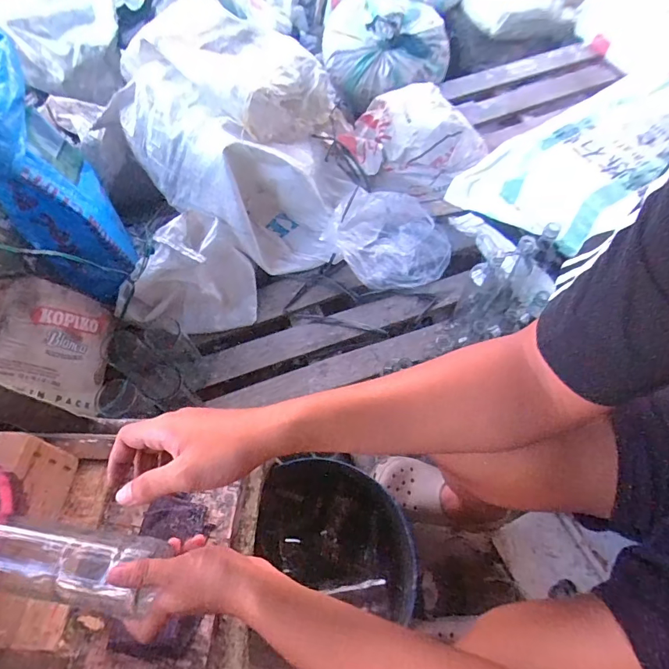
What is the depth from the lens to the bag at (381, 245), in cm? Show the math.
Edge pixels: (328, 239), (449, 239)
Actual size across the view ≈ 33.7 cm
Size in the image = 449 - 328 = 121 px
Focal length ≈ 420 px
Depth = focal length * actual size / size in the image = 420 * 33.7 / 121 = 117.0 cm
